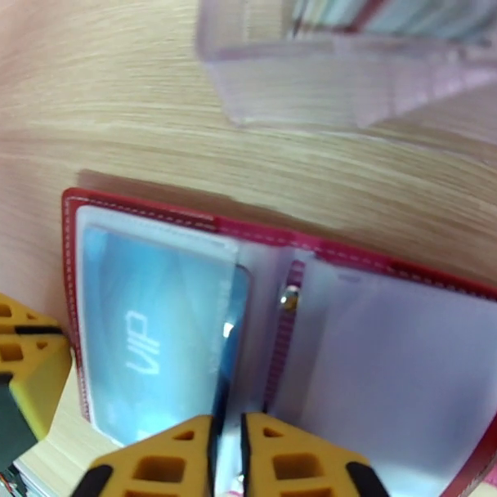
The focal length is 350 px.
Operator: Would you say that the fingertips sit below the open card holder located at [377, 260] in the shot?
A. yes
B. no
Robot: A
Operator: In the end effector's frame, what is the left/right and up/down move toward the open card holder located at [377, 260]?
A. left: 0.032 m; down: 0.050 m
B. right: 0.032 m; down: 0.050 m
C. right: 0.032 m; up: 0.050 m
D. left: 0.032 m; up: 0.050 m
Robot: C
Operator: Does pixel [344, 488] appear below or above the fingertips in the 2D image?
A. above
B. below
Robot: B
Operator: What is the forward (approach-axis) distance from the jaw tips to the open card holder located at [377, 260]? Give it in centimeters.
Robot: 0.7 cm.
